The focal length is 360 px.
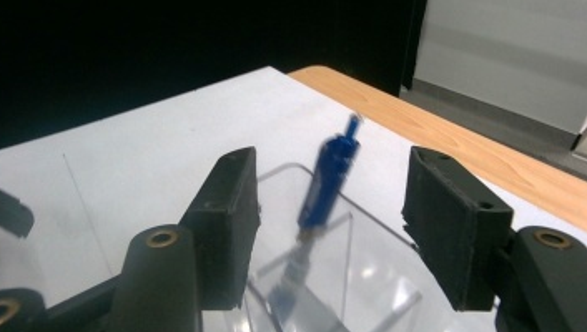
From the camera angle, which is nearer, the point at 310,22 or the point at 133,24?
the point at 133,24

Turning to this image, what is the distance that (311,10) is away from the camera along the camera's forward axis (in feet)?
3.914

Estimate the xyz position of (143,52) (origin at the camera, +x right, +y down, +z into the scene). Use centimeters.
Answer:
(-35.0, -26.7, 84.3)

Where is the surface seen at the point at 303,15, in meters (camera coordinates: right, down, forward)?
(0.033, -0.494, 1.171)

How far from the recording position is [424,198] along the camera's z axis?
91 mm

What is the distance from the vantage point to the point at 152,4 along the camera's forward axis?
2.653 feet

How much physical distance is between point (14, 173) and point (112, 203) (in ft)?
0.406

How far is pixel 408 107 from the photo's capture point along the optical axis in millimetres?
475

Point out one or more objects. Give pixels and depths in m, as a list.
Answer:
- holder (340,288): 0.203 m
- pen (326,176): 0.157 m

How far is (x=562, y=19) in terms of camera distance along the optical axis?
122.5 centimetres

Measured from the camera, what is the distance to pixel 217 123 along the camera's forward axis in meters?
0.420

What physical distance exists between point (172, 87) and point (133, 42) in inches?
5.84

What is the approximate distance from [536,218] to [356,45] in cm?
119.4

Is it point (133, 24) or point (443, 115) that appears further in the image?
point (443, 115)

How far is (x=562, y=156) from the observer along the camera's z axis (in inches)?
53.52

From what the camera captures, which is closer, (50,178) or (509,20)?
(50,178)

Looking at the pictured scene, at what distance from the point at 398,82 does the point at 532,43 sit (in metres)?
0.536

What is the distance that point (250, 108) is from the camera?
1.456 feet
